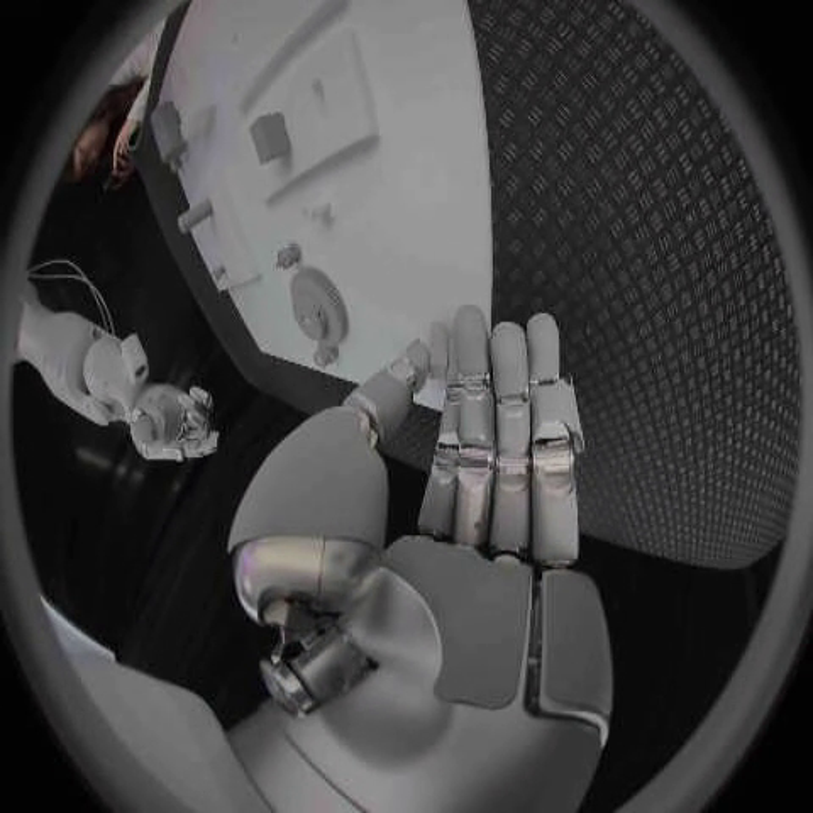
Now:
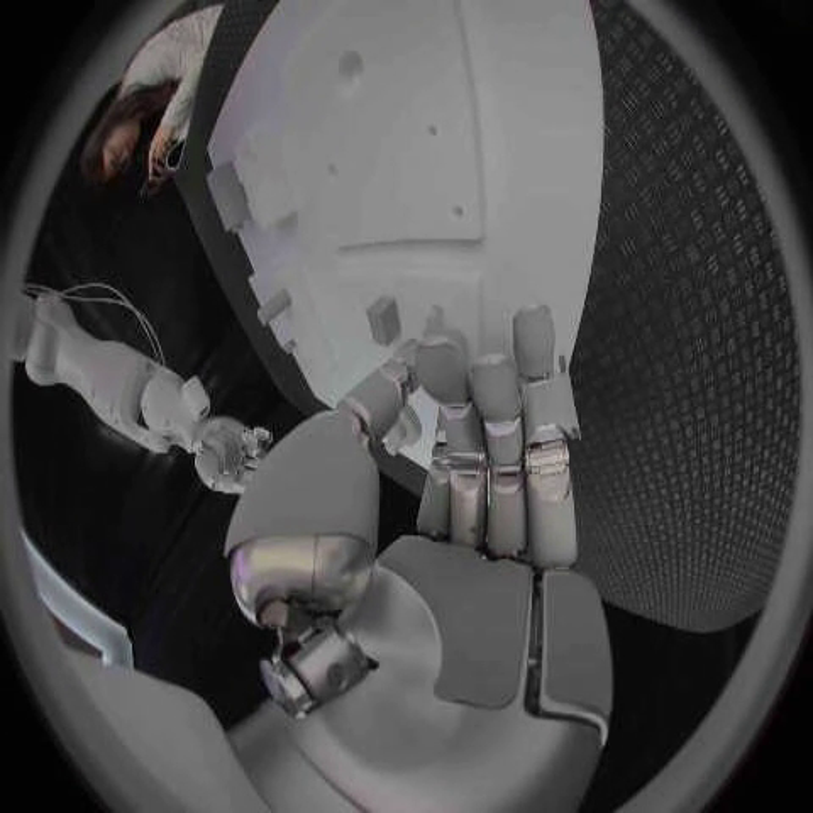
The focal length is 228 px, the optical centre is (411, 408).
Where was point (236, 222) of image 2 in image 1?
[171, 151]
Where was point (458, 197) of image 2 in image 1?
out of view
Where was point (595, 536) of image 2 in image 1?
[607, 421]
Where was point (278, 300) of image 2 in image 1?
[200, 209]
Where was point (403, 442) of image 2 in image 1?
[329, 341]
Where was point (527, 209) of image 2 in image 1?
out of view
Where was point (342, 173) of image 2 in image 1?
out of view
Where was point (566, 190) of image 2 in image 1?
out of view
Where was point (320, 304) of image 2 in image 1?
[237, 196]
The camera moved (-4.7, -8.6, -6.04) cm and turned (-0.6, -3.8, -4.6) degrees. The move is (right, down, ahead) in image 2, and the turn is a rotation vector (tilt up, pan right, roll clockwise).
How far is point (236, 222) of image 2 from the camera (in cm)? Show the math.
Match in image 1: (171, 151)
Lens distortion: too large to triangulate
Estimated depth ~ 17.0 cm
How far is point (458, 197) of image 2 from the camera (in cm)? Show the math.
Match in image 1: out of view, so can't triangulate
Estimated depth ~ 8.1 cm
